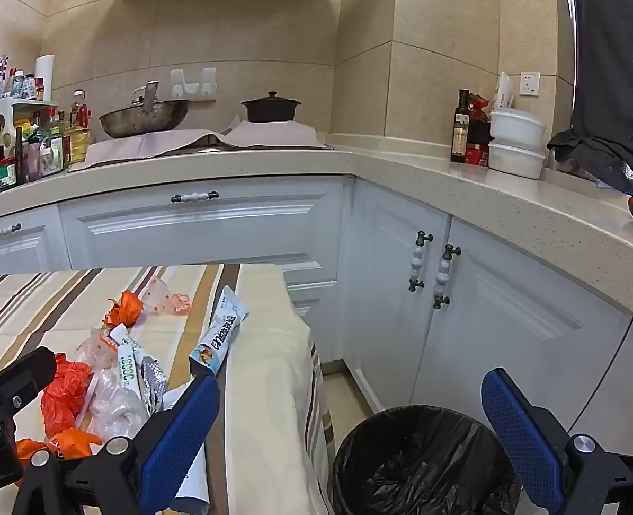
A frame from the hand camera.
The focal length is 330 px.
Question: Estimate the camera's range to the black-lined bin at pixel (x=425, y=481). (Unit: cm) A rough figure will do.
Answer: 41 cm

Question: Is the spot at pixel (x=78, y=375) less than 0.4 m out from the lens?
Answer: Yes

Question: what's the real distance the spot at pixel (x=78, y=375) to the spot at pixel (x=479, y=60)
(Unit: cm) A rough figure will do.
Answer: 128 cm

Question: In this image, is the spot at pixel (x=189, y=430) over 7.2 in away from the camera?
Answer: No

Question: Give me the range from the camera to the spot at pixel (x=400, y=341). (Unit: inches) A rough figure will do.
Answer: 28 in

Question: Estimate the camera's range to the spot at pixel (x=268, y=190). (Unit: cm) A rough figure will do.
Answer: 80 cm

